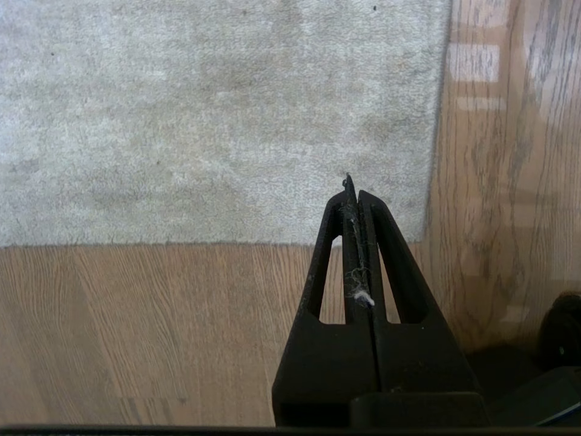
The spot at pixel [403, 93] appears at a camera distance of 0.428 m.
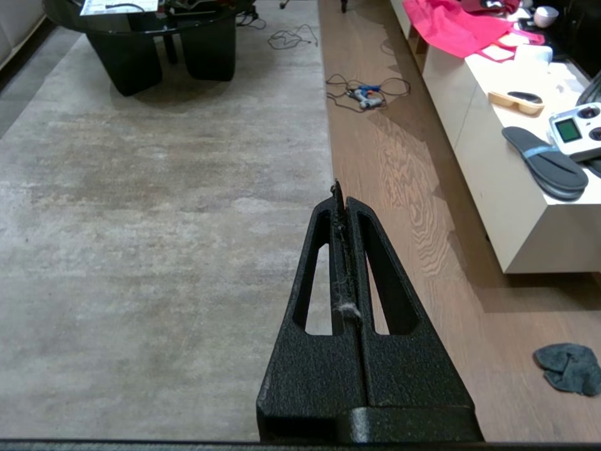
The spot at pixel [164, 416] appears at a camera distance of 1.017 m.
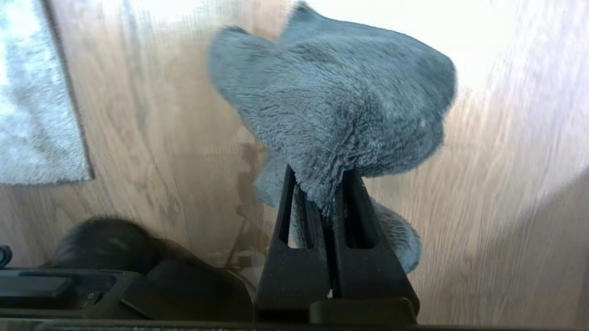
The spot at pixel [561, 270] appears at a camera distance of 0.560 m.
